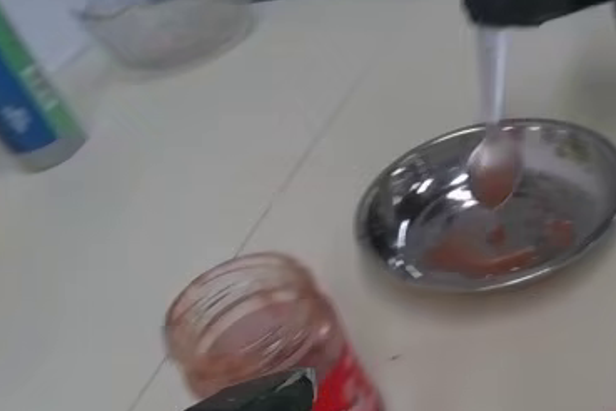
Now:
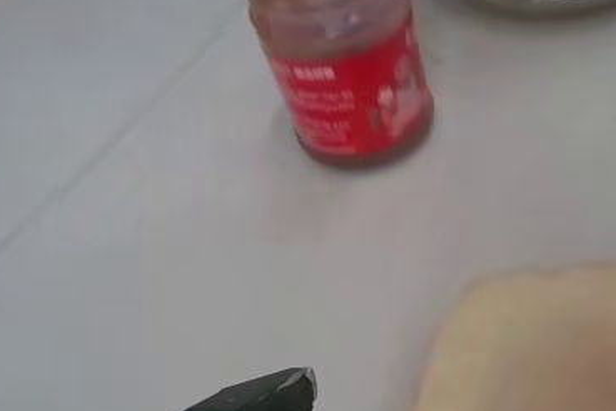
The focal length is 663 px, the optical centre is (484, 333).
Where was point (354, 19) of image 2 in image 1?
hidden
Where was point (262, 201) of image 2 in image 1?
out of view
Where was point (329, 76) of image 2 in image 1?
out of view
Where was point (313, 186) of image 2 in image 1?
out of view
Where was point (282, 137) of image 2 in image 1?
out of view
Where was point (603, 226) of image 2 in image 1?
out of view
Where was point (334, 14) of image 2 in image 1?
hidden
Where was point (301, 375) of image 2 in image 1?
on the gripper
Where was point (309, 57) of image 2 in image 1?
out of view
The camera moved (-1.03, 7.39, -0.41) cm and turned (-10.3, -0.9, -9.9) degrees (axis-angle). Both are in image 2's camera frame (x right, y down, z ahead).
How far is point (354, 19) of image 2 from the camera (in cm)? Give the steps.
Same point in image 1: hidden, so can't triangulate
Depth by eye ≈ 22.0 cm
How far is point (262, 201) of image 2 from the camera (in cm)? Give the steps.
Same point in image 1: out of view, so can't triangulate
Depth by eye ≈ 26.4 cm
